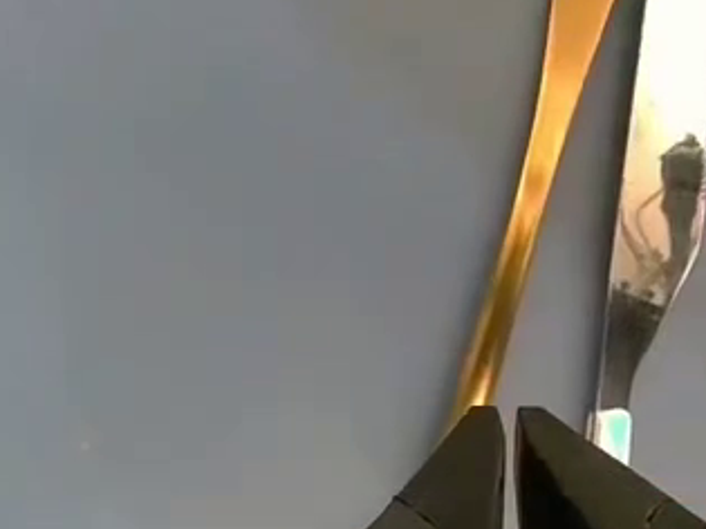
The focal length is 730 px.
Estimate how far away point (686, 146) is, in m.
0.131
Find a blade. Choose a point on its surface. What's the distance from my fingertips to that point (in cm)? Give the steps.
Where the fingertips would meet: pixel (521, 446), depth ≈ 10.9 cm
Blade: pixel (673, 97), depth ≈ 12.8 cm
Forward = object depth - fingertip depth = 12.8 - 10.9 = 1.9 cm
Right of the fingertips ≈ 2.9 cm
Down from the fingertips ≈ -5.8 cm
Straight-line distance = sqrt(forward^2 + right^2 + down^2) = sqrt(1.9^2 + 2.9^2 + (-5.8)^2) = 6.8 cm
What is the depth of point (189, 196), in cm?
13.2
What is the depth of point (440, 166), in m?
0.132
